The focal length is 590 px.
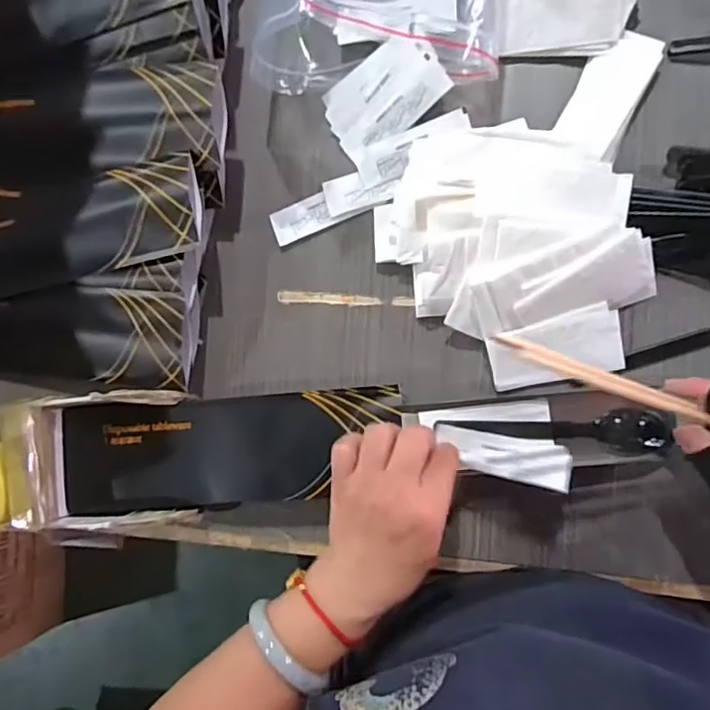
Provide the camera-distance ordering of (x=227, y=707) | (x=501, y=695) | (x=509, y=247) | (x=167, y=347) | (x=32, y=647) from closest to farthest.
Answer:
(x=501, y=695) → (x=227, y=707) → (x=509, y=247) → (x=167, y=347) → (x=32, y=647)

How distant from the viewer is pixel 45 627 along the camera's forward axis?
1153mm

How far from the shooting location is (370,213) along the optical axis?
0.473 m

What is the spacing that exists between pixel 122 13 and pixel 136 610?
111.6 centimetres

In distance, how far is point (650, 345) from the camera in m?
0.435

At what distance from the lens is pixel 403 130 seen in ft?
1.527

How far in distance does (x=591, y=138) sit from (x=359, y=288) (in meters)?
0.204

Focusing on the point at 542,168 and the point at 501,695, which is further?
the point at 542,168

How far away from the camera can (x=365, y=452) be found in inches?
14.48

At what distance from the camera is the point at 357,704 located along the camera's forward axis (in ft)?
0.921

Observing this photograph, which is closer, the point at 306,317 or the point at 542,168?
the point at 542,168

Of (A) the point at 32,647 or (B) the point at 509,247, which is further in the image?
(A) the point at 32,647

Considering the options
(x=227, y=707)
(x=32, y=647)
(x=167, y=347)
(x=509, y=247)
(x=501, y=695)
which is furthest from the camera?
(x=32, y=647)

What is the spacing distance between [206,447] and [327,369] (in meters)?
0.114

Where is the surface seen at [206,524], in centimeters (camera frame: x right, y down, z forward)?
(-12.4, 14.1, 48.8)

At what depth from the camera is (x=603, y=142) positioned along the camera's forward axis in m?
0.437

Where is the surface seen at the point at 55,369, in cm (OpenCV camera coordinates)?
(-27.9, 1.4, 55.3)

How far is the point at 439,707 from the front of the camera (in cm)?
26.1

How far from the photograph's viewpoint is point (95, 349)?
0.485 meters

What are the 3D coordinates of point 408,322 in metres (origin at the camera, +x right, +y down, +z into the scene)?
(0.042, -0.025, 0.468)

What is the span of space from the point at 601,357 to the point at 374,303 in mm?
176

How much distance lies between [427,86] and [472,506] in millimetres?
321

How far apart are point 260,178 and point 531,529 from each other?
1.156 ft
